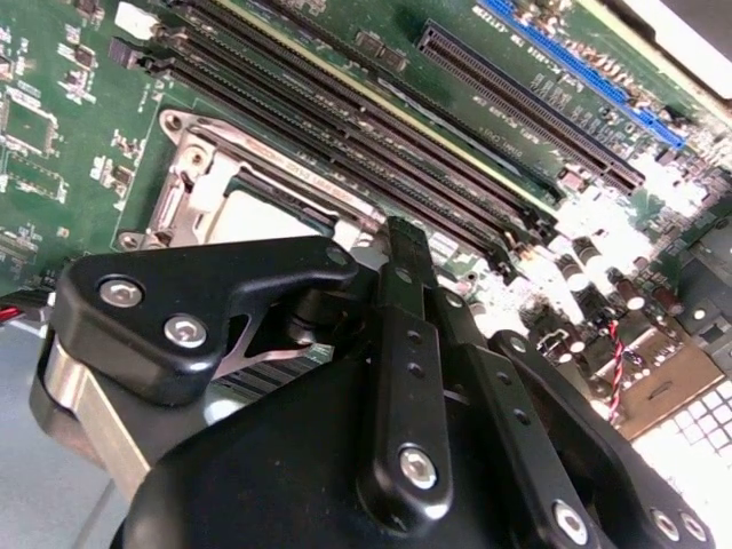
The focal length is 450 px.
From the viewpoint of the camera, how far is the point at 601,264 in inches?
6.74

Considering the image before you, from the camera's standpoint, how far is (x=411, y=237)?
0.147 metres

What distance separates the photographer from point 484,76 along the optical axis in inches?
5.34

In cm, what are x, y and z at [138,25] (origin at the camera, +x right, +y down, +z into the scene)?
(-6.3, -6.9, 12.5)

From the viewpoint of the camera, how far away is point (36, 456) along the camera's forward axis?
0.550 feet

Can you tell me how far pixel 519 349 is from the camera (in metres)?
0.117

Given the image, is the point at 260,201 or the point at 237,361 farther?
the point at 260,201

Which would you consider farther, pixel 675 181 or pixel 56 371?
pixel 675 181

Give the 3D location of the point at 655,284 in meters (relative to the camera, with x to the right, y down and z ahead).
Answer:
(0.119, 0.005, 0.183)

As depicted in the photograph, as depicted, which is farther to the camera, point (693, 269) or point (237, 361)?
point (693, 269)

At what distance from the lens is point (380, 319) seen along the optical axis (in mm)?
97

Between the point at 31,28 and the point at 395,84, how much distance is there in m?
0.117

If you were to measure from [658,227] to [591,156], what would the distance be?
48 millimetres

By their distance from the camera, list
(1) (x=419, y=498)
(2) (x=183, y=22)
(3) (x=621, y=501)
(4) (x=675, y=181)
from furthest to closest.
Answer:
1. (4) (x=675, y=181)
2. (2) (x=183, y=22)
3. (3) (x=621, y=501)
4. (1) (x=419, y=498)

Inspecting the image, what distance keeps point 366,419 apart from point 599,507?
5.3 centimetres

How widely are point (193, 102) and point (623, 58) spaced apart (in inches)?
5.02

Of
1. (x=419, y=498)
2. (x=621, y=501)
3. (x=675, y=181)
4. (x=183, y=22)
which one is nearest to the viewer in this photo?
(x=419, y=498)

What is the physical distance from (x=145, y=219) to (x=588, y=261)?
0.563 ft

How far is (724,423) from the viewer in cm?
15.6

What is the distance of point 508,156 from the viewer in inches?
6.18

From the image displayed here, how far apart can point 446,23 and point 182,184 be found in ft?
0.342

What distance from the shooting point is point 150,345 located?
0.067m

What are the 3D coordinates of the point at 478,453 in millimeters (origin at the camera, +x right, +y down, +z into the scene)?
(20, 32, 79)
